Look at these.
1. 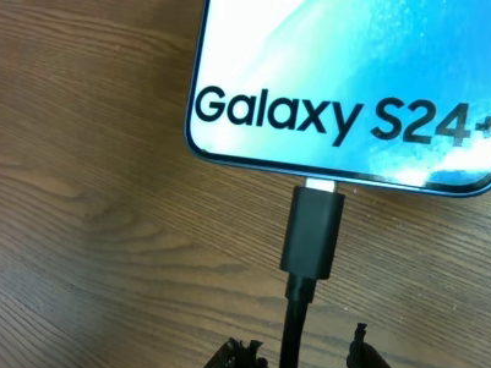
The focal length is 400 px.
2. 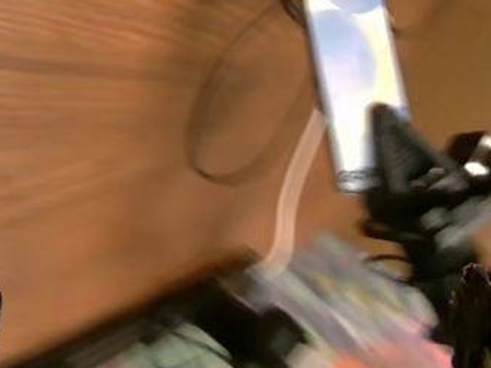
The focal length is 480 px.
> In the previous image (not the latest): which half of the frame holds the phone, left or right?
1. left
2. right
2
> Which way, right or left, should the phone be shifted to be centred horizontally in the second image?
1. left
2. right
1
